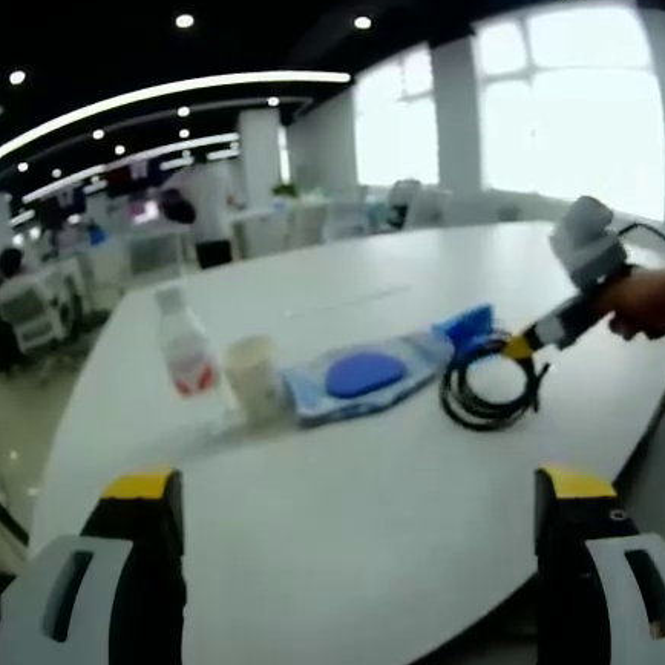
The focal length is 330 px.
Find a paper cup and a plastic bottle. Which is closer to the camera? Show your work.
Paper cup: at (252, 373), depth ≈ 32.6 cm
Plastic bottle: at (186, 353), depth ≈ 29.3 cm
Depths: 29.3 < 32.6
Closer: plastic bottle
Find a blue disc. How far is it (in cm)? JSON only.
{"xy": [360, 373], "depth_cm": 41.9}
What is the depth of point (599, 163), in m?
1.61
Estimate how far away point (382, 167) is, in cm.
396.1
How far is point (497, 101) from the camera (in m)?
2.16
